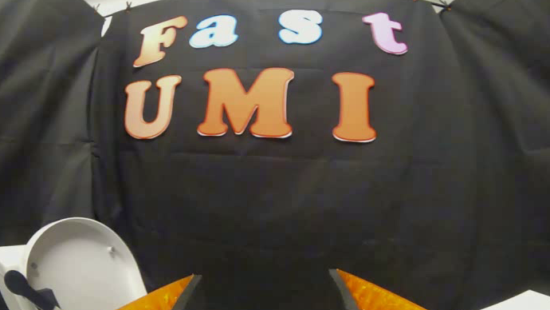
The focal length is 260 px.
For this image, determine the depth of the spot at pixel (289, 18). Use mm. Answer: 1228
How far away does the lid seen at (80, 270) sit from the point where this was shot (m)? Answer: 0.390
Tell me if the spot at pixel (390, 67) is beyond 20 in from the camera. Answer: yes
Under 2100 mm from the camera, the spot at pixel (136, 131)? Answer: yes
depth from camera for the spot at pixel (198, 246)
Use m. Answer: 1.134
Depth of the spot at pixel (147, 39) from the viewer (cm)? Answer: 135.7
